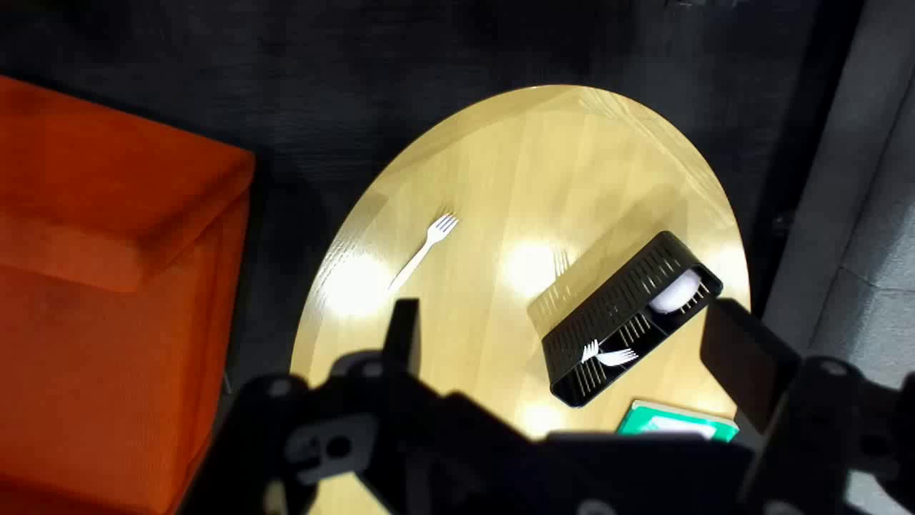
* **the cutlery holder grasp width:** 4 inches
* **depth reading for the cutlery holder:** 27 inches
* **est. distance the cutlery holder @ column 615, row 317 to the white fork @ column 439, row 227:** 10 inches
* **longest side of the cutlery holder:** 10 inches
